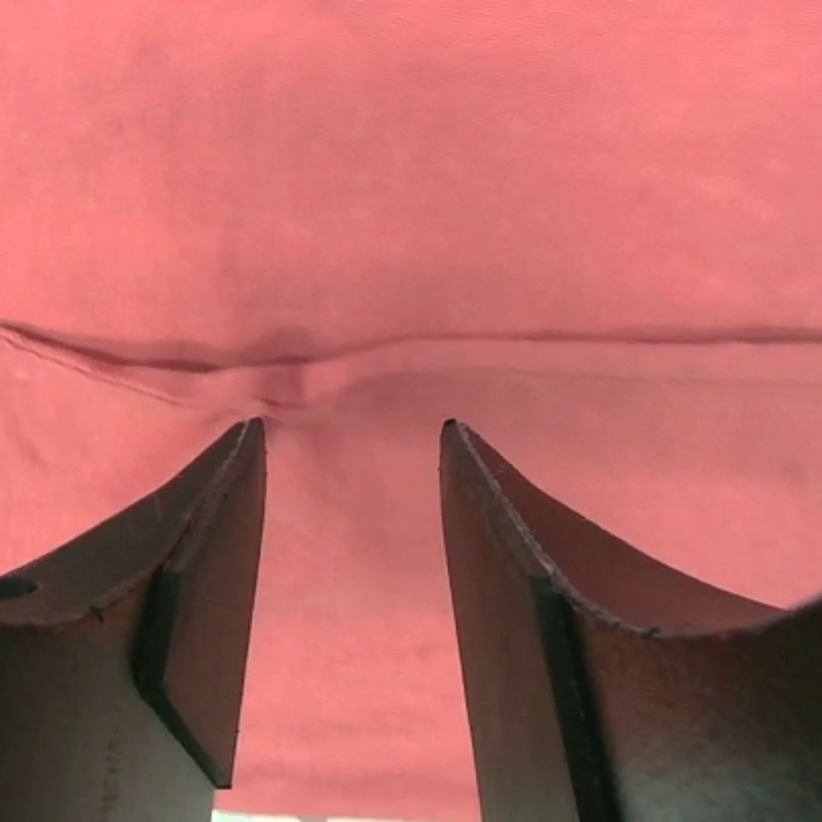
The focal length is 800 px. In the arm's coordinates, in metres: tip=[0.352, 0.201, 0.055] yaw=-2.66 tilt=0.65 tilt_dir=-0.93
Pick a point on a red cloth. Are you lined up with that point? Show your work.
Red cloth: pixel (100, 155)
Going straight down, the gripper lands at: (375, 379)
Error right in the image ≈ -0.063 m
Error up in the image ≈ 0.053 m
Image right, in the arm's axes = (cos(yaw), sin(yaw)) = (cos(-2.66), sin(-2.66)) = (-0.886, -0.463)
Image up, in the arm's axes = (-sin(yaw), cos(yaw)) = (0.463, -0.886)
Move = error right × image right + error up × image up = -0.063 × (-0.886, -0.463) + 0.053 × (0.463, -0.886) = (0.080, -0.018) m
Goal = tip + move = (0.352, 0.201) + (0.080, -0.018) = (0.432, 0.183) m
Length of the move = √(0.080² + (-0.018)²) = 0.082 m
Lined up (within 0.02 m)? 0.082 ≥ 0.02, so no
